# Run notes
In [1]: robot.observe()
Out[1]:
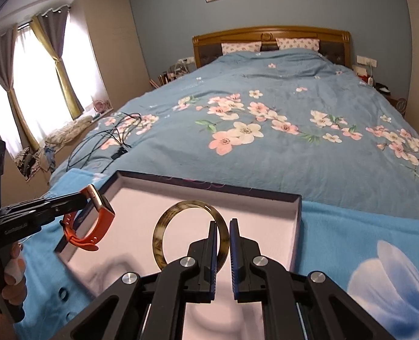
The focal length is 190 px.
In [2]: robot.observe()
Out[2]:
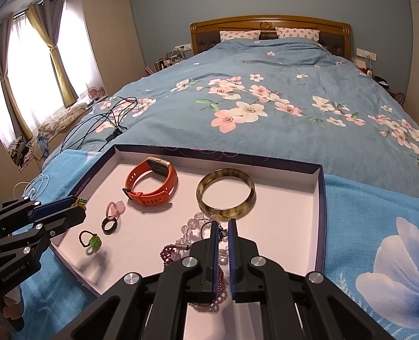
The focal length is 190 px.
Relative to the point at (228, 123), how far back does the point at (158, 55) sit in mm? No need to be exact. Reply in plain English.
The point at (158, 55) is 1849 mm farther back.
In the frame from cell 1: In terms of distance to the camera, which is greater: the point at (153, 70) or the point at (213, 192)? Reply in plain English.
It's the point at (153, 70).
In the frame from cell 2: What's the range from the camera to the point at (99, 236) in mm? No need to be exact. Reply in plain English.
It's 184 mm away.
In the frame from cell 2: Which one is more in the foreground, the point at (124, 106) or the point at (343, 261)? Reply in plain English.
The nearer one is the point at (343, 261).
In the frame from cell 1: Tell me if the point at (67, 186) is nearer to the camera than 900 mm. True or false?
true
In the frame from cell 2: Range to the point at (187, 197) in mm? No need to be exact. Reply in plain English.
206 mm or so.
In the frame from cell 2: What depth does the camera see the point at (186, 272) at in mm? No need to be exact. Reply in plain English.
It's about 71 mm away.
